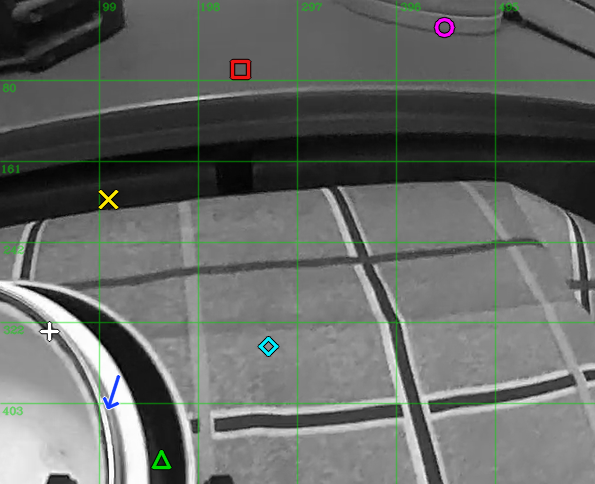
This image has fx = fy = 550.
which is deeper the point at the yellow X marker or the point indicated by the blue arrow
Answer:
That would be the point at the yellow X marker.
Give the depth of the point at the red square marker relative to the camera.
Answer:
It's about 0.304 m away.
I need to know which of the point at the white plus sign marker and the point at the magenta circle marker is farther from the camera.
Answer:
The point at the magenta circle marker is the farther one.
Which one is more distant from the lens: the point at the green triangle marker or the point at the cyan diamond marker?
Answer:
It's the point at the cyan diamond marker.
